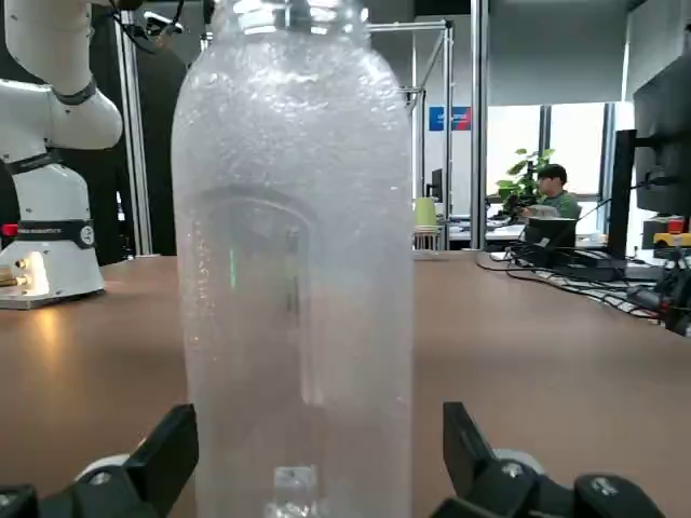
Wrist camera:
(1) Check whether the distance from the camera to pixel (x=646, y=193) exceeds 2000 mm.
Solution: nope
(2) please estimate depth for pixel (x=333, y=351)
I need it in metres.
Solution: around 0.131 m
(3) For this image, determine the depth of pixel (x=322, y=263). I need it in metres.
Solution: around 0.126 m
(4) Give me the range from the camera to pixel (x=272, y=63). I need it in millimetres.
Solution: around 119 mm
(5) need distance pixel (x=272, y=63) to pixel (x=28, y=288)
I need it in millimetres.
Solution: around 806 mm
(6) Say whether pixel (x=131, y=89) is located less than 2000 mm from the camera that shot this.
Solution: yep
